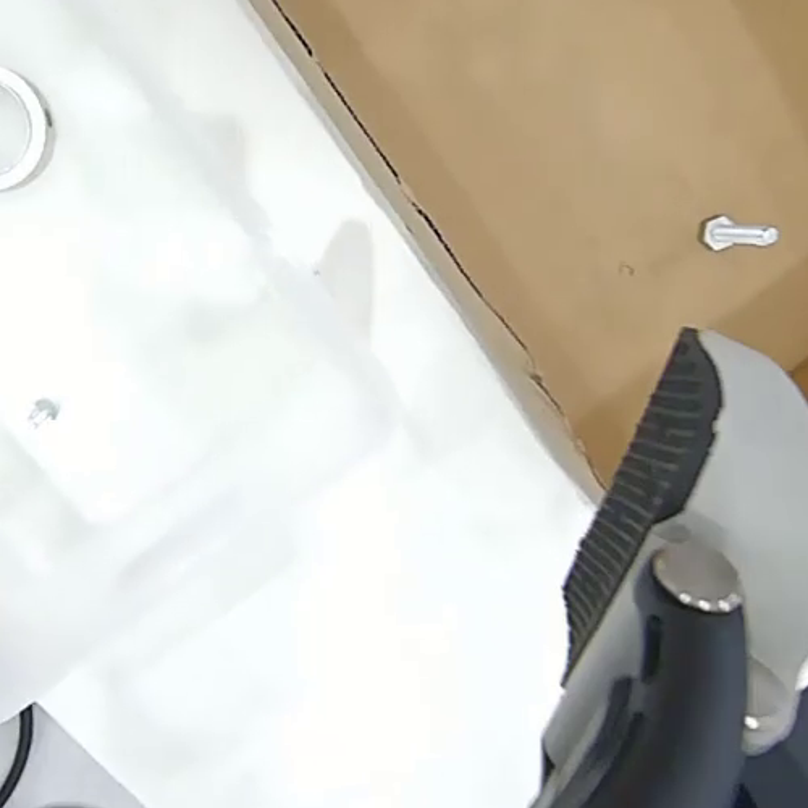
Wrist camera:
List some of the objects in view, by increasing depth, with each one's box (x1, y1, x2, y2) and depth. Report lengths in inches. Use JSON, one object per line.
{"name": "silver bolt", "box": [743, 658, 798, 755], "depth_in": 2.9}
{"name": "silver bolt", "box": [651, 537, 742, 614], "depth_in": 3.2}

